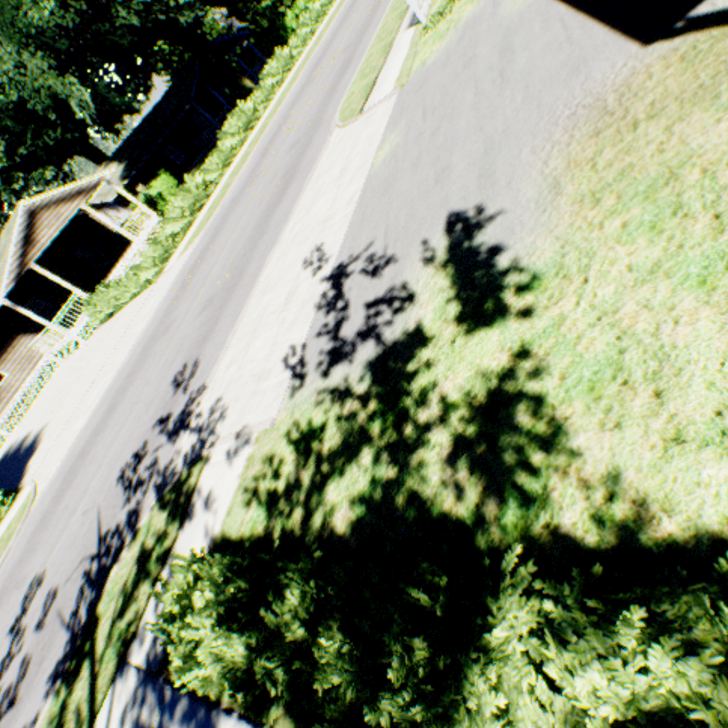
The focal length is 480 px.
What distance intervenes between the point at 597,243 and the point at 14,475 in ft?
83.3

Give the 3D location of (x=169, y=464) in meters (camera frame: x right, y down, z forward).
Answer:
(-3.81, 1.96, 10.08)

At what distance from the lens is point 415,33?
566 inches

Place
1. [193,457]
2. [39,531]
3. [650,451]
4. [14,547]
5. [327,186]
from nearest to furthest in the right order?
[650,451] → [193,457] → [327,186] → [39,531] → [14,547]

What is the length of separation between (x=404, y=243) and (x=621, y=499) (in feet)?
18.0

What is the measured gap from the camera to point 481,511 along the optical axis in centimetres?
426

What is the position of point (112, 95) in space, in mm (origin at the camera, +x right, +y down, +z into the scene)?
(-26676, -28759, 51810)

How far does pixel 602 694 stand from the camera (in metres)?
2.43

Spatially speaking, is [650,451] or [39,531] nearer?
[650,451]

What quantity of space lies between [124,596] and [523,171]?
892 centimetres

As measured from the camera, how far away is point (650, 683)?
7.62 ft

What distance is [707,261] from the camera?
3.80m

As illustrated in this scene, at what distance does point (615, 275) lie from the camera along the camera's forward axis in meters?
4.43

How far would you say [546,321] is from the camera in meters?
4.78

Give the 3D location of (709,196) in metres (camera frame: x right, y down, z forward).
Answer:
(3.17, -1.54, 4.09)

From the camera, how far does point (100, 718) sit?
22.6 feet

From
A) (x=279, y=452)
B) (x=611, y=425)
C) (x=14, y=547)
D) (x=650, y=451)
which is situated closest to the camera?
(x=650, y=451)

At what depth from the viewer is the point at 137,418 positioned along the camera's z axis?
1352 cm

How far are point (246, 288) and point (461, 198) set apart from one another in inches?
284

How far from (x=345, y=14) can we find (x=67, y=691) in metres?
35.8

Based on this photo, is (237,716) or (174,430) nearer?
(237,716)

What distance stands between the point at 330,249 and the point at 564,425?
7.08 metres

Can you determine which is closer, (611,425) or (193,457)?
(611,425)
